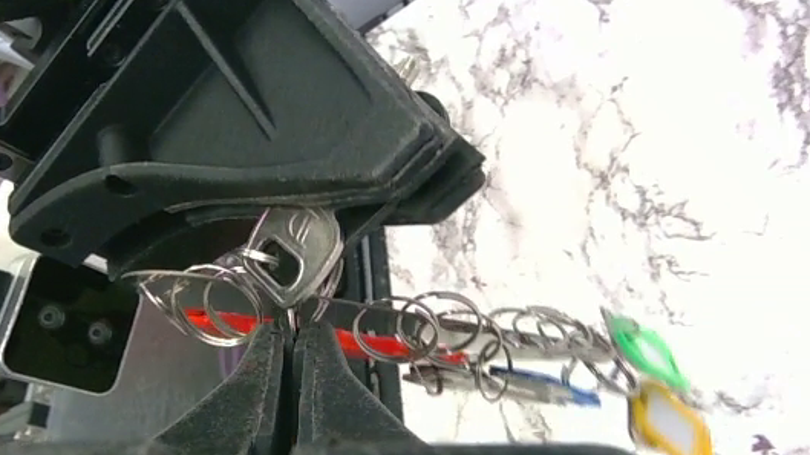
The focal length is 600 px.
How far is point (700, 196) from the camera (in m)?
0.373
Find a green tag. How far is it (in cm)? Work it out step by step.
Location: (640, 345)
Endpoints: (604, 309), (688, 392)
Apparent span = sqrt((688 - 604)^2 + (392 - 309)^2) = 118 px
True span ≈ 6.7 cm
Depth = focal length * true span / apparent span = 600 * 6.7 / 118 = 34.1 cm
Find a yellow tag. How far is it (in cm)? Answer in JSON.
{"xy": [672, 432], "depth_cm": 32.9}
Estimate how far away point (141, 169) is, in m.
0.135
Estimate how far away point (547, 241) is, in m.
0.430
